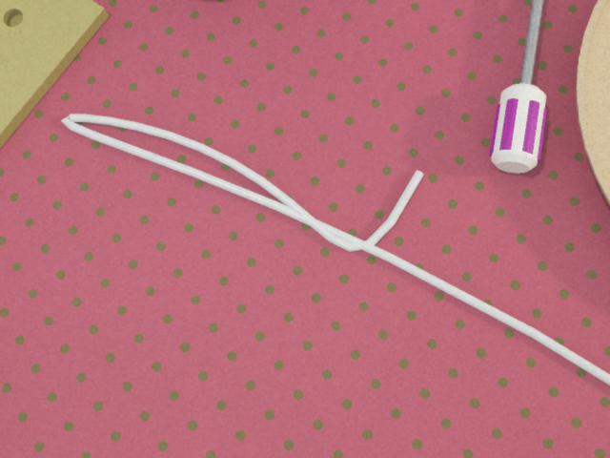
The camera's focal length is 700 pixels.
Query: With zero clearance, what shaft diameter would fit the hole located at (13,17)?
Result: 11 mm.
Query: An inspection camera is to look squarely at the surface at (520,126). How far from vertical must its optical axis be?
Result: 7°.
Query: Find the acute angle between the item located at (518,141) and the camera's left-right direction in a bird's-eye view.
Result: 78°.
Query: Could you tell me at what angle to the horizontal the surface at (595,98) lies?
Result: 28°.
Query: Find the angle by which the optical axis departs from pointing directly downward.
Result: 14°.
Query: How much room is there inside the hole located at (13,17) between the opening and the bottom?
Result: 6 mm.
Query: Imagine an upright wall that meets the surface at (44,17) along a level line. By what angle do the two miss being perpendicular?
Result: 0°.
